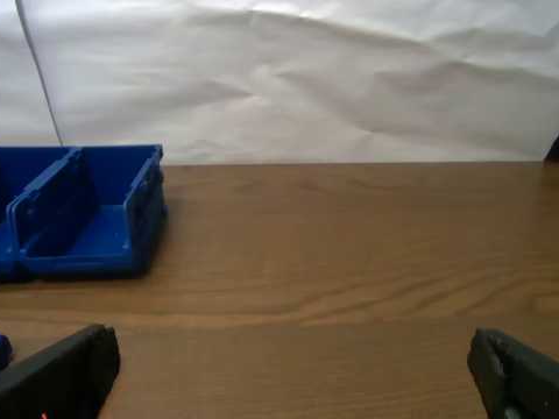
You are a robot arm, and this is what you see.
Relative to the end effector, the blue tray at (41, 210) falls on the left.
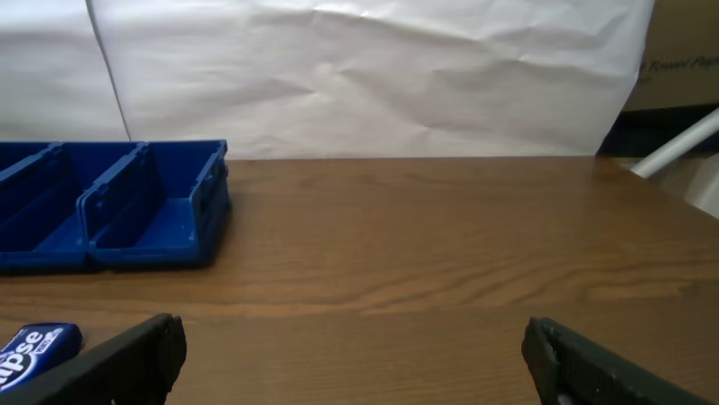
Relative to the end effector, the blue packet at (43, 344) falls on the left.
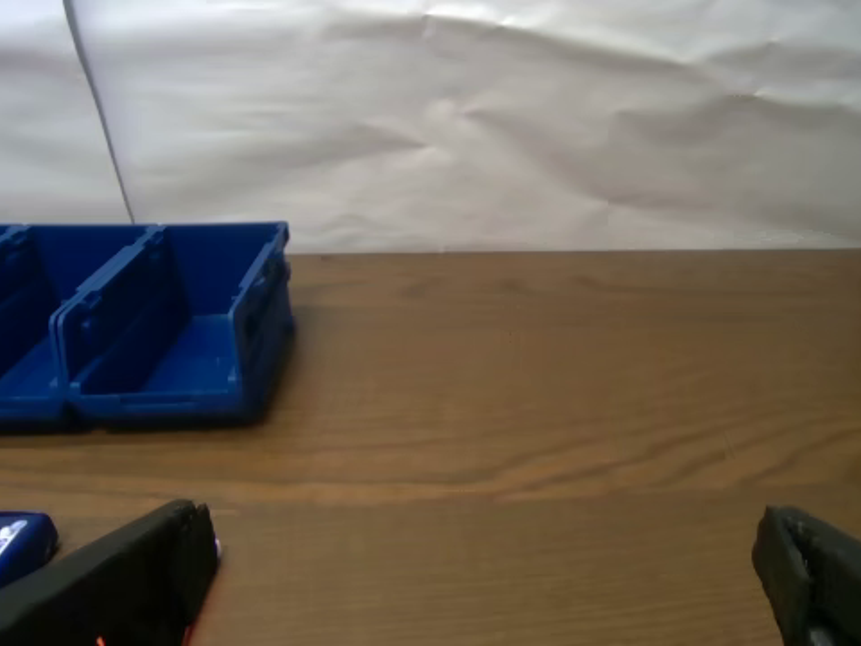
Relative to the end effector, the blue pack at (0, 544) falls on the left.
